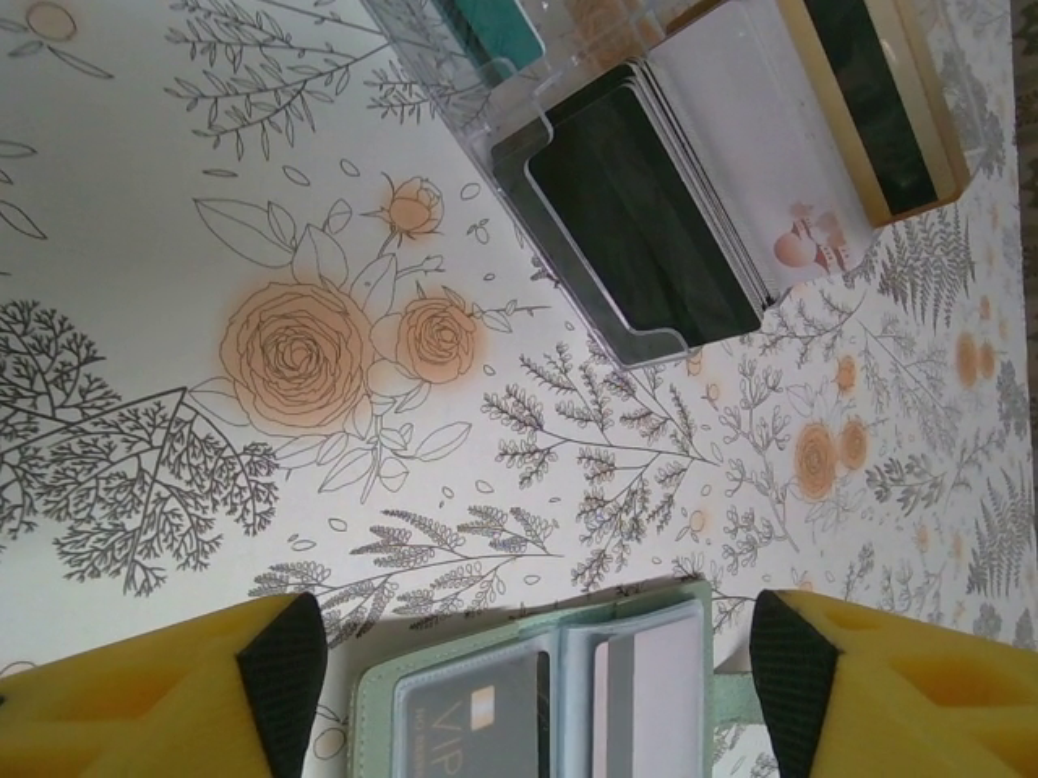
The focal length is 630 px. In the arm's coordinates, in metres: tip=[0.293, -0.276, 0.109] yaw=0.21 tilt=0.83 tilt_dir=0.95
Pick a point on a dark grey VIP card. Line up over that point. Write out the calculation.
Dark grey VIP card: at (477, 722)
Where the gripper would land: (315, 542)
Offset right in the image ≈ 0.043 m
Offset up in the image ≈ -0.055 m
Image right, in the arm's axes = (cos(yaw), sin(yaw)) = (cos(0.21), sin(0.21)) = (0.978, 0.208)
Image up, in the arm's axes = (-sin(yaw), cos(yaw)) = (-0.208, 0.978)
Move = offset right · image right + offset up · image up = 0.043 · (0.978, 0.208) + (-0.055) · (-0.208, 0.978) = (0.053, -0.045) m
New position = tip + move = (0.293, -0.276) + (0.053, -0.045) = (0.346, -0.321) m
Length of the move = √(0.053² + (-0.045)²) = 0.070 m
Lined up before the move (within 0.02 m)? 0.070 ≥ 0.02, so no
